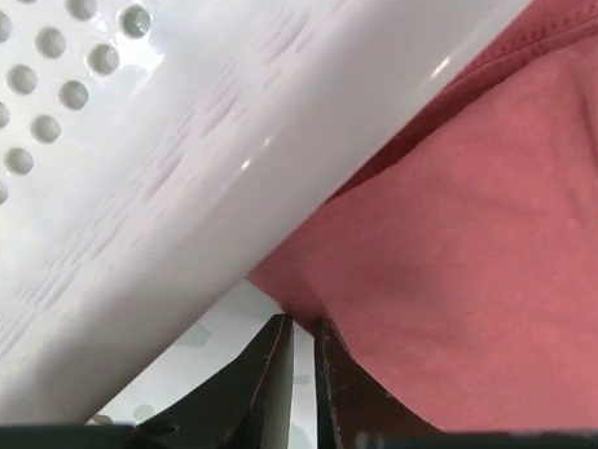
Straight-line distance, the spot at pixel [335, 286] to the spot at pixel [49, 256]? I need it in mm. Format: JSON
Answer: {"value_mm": 80}
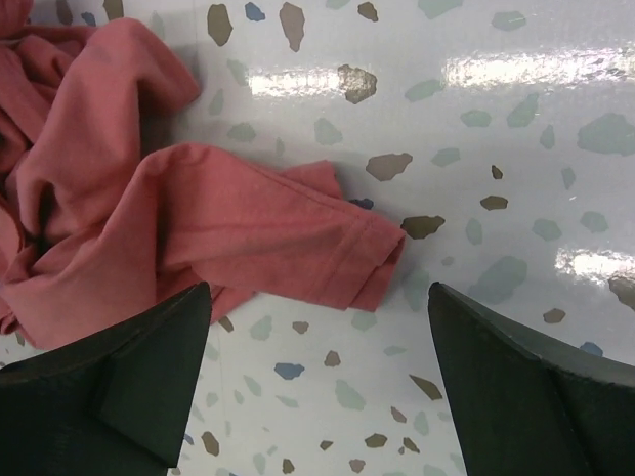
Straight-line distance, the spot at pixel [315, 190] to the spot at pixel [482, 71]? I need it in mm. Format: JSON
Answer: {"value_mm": 81}
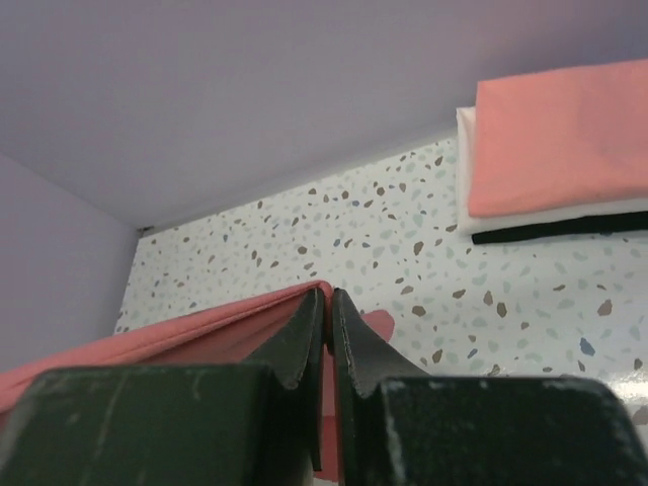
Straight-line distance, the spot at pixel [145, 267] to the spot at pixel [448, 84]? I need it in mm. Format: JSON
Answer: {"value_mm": 765}
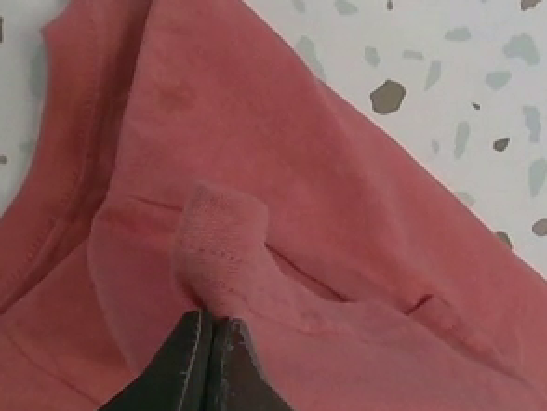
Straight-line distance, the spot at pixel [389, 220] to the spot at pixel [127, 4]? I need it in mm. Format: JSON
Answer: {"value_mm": 138}
